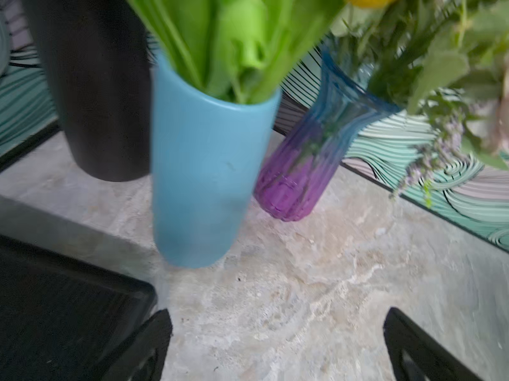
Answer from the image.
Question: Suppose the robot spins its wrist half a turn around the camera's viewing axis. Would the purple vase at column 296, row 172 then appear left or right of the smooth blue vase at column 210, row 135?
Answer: left

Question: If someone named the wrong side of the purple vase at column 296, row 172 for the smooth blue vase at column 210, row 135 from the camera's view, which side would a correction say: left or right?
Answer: left

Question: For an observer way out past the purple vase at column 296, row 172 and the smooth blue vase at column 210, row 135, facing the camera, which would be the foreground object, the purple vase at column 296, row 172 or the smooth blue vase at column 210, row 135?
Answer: the purple vase

